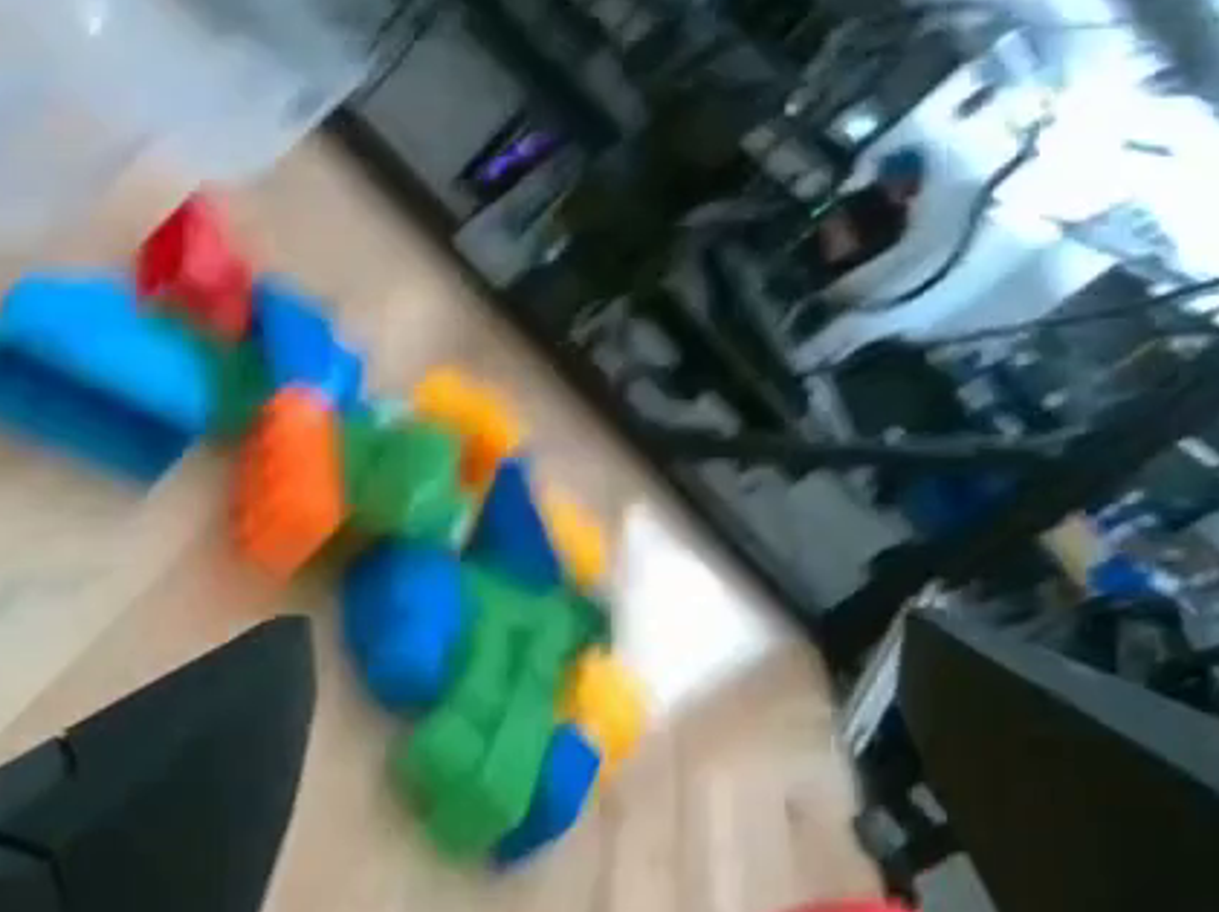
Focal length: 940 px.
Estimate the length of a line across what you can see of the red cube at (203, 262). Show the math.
Physical size: about 4.6 cm
Endpoints: (151, 234), (251, 288)
Size in pixels = sqrt((251 - 151)^2 + (288 - 234)^2) = 114 px
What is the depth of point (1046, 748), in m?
0.081
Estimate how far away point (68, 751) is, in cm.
7.1
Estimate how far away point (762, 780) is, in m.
0.513
